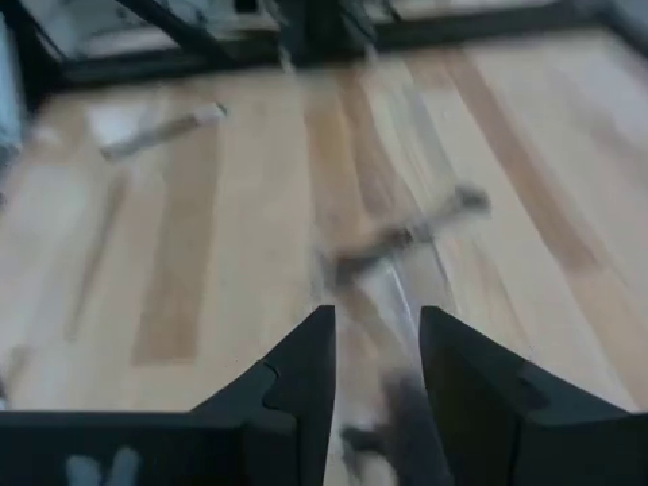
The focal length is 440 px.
Question: Tell me if point column 331, row 84 is farther away than point column 547, row 122. Answer yes or no.
Answer: yes

Question: Tell me if point column 454, row 35 is farther away than point column 544, row 277. Answer yes or no.
Answer: yes

Question: Tell me if point column 104, row 173 is farther away than point column 500, row 227. Answer yes or no.
Answer: yes

Question: quick q: point column 613, row 127 under 860 millimetres from the cam? Answer yes or no.
Answer: yes

Question: Estimate the true distance between point column 500, row 227 and point column 613, row 127. Answer in mm. A rough figure will do.
Answer: 189 millimetres or so.

